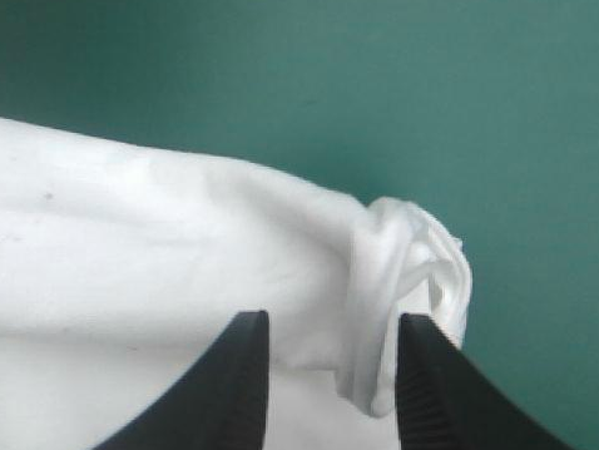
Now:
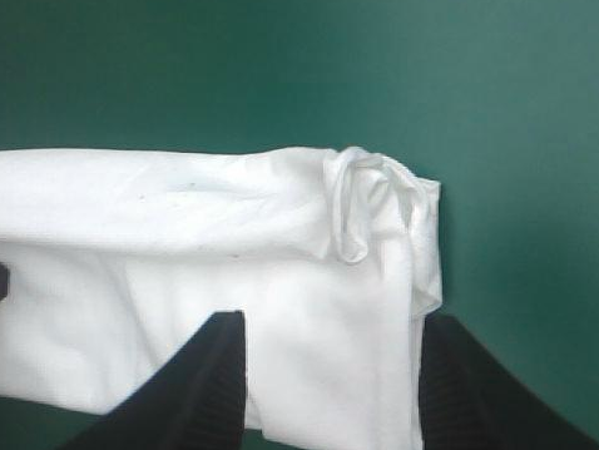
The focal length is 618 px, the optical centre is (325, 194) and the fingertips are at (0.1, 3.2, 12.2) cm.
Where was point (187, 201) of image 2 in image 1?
[42, 233]
